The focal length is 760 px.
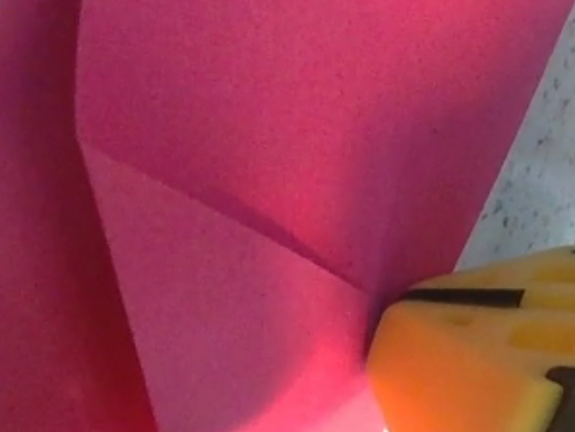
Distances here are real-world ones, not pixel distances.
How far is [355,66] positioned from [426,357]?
0.045 m

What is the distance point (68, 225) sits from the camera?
84 mm

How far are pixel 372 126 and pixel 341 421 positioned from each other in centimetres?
5.1

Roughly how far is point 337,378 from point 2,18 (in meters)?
0.076

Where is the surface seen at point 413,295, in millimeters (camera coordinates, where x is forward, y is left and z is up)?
(130, -22, -14)

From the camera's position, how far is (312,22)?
10.3 centimetres

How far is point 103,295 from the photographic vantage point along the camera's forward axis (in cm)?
8.9

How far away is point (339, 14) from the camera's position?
107mm

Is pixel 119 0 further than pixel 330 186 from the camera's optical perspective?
No

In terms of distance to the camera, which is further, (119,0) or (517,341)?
(517,341)

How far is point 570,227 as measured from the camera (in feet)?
0.596

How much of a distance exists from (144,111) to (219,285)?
0.086 ft

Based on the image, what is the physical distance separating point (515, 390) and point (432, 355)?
0.060 ft

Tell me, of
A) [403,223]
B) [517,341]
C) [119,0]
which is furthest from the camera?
[403,223]

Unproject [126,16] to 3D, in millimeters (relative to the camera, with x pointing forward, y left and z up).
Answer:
(84, 17, 21)

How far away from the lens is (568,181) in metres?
0.175

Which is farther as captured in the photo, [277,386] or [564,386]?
[277,386]

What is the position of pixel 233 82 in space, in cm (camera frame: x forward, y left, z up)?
(9.6, 0.7, 1.6)

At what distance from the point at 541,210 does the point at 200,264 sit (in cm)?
9.8

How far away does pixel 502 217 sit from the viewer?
0.510 ft

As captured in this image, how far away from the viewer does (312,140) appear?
0.108 m

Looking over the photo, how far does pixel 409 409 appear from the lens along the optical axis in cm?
11.6

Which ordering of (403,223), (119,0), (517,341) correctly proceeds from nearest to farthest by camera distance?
(119,0) < (517,341) < (403,223)
